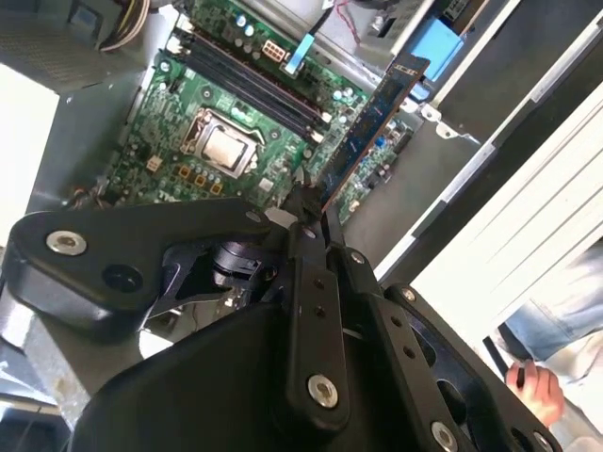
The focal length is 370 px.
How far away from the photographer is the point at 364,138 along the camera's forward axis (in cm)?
14.6

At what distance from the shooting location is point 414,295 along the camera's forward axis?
116mm

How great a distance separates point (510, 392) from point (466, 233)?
0.174m

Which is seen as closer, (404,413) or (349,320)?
(404,413)

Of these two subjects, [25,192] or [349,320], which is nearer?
[349,320]

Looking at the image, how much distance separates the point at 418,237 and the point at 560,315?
68.7 cm

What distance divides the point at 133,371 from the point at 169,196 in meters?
0.373

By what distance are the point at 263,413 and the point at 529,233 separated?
0.502m

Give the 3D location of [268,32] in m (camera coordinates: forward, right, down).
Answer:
(0.332, -0.029, -0.173)

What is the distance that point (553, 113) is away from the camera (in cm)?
21.4

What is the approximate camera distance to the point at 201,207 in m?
0.101

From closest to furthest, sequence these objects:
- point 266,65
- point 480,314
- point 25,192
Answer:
point 25,192
point 266,65
point 480,314

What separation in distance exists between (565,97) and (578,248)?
35.5 centimetres

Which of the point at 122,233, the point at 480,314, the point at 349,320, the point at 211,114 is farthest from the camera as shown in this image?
the point at 480,314

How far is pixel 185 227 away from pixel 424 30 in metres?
0.191

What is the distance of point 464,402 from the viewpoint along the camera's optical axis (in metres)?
0.091

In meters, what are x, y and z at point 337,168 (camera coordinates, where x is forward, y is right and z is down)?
(0.155, 0.015, -0.024)

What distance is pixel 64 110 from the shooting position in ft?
0.769

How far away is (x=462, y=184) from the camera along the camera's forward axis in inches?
9.48

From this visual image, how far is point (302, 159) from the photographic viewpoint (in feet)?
1.279

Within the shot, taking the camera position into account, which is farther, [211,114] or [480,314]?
[480,314]

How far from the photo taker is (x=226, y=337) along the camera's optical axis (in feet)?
0.237

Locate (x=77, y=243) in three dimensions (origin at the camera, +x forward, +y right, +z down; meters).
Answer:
(0.070, -0.042, 0.003)
